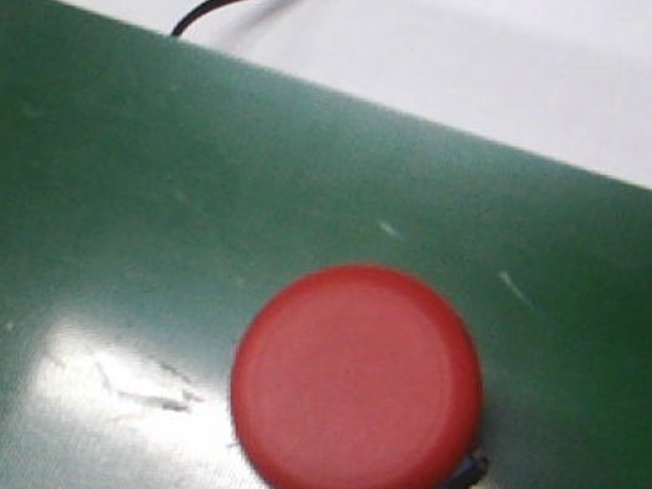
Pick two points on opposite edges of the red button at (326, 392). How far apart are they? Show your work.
Actual span ≈ 3.4 cm
Endpoints: (231, 392), (481, 392)
Apparent span = 481 - 231 = 250 px
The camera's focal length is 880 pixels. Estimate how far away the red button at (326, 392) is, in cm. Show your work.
Depth = focal length × actual span / apparent span = 880 × 3.4 / 250 = 12.0 cm
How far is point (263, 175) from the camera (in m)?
0.220
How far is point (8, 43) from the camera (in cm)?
23.8
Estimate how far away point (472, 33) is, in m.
0.301
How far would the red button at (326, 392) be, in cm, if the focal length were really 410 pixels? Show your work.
Depth = focal length × actual span / apparent span = 410 × 3.4 / 250 = 5.6 cm
